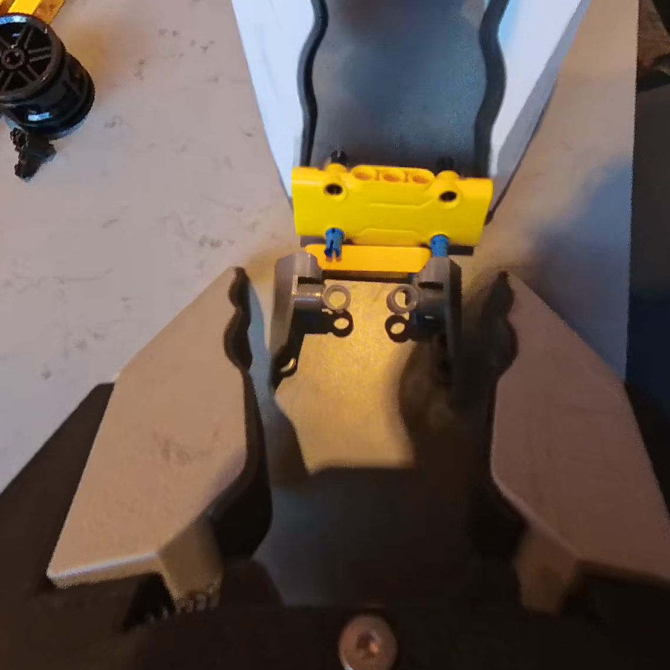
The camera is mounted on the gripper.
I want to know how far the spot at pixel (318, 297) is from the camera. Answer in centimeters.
Approximately 13.3 centimeters

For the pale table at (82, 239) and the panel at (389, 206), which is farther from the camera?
The pale table

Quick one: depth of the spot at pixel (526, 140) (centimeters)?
Approximately 13.2 centimeters

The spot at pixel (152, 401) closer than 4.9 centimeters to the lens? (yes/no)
No

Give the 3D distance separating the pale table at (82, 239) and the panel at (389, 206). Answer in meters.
Approximately 0.101 meters

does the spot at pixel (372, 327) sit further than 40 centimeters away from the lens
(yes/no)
No

